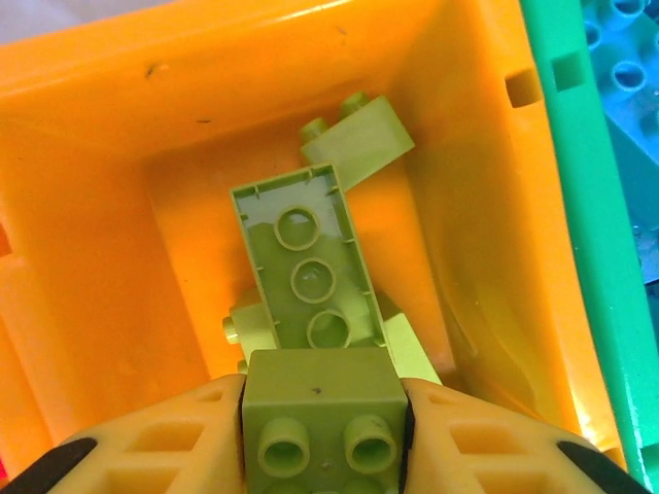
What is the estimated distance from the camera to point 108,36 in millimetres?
78

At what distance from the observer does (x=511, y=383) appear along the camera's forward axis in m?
0.119

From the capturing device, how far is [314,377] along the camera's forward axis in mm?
81

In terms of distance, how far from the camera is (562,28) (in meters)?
0.082

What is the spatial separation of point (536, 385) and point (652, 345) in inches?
1.06

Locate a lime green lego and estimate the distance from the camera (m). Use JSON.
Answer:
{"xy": [324, 417], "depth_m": 0.074}

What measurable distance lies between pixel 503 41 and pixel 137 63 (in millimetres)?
74

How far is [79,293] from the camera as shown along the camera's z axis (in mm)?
99

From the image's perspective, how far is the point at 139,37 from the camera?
0.078 metres

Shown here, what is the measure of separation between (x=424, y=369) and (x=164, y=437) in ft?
0.293

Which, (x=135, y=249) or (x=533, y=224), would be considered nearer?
(x=533, y=224)

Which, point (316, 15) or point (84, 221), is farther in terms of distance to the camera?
point (84, 221)

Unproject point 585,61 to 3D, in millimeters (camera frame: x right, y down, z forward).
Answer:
(54, -39, 83)

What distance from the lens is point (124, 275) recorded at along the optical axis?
0.396 ft

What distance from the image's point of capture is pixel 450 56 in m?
0.095

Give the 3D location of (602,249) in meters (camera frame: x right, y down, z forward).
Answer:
(0.061, 0.000, 0.087)

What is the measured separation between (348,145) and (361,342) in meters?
0.060

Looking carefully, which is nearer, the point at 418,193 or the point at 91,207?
the point at 91,207
